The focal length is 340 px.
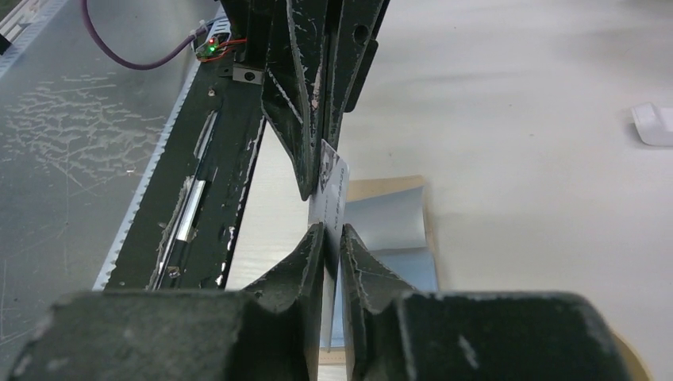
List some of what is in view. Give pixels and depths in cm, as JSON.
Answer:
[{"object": "card holder", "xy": [390, 228], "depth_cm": 29.3}]

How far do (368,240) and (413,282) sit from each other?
5.0 cm

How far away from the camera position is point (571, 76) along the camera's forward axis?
14.38 inches

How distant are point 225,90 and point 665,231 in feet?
1.517

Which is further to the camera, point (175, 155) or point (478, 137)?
point (175, 155)

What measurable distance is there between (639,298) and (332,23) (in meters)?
0.285

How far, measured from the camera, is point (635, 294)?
0.248 meters

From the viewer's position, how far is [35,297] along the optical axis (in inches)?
12.77

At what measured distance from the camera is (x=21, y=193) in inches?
15.65

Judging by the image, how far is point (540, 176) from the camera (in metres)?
0.310

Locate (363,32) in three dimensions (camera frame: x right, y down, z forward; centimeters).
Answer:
(1.4, -7.6, 16.3)

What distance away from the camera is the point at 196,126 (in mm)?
409

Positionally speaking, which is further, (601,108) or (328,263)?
(601,108)

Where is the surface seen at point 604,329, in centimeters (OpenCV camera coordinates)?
(2.5, 1.3, 3.2)

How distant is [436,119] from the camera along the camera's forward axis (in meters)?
0.363

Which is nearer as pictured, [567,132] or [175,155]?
[567,132]

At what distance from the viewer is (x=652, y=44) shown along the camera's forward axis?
0.371 m

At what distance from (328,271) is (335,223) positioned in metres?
0.021
